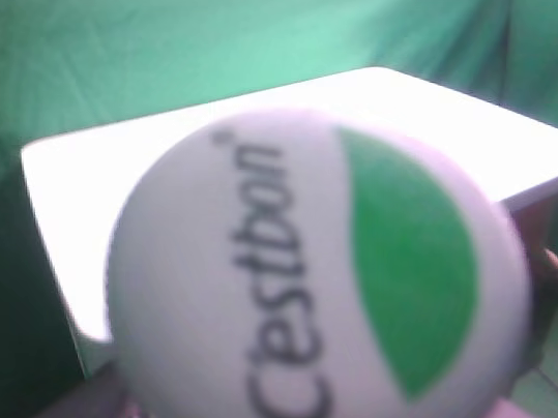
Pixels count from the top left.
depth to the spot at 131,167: 33.8 centimeters
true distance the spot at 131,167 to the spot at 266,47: 17.8 centimeters
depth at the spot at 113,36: 37.9 centimeters
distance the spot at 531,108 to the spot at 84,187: 49.5 centimeters
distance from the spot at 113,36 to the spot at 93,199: 14.3 centimeters
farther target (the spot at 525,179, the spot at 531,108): The spot at 531,108
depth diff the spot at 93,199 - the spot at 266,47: -13.8 centimeters
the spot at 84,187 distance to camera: 31.9 centimeters
